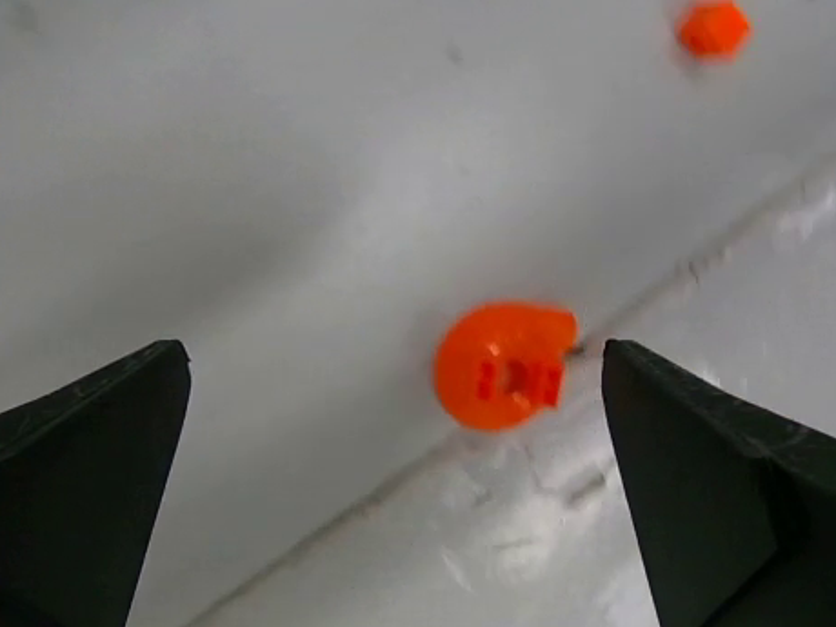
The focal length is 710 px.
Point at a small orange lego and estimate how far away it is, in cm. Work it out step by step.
Location: (713, 31)
Endpoints: (691, 6), (737, 53)
Apparent size = √((737 - 691)² + (53 - 6)²) = 66 px
Actual size ≈ 2.3 cm
Distance = focal length × actual size / apparent size = 710 × 2.3 / 66 = 24.7 cm
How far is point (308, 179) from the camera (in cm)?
21.7
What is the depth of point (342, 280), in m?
0.229
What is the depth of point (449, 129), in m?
0.228
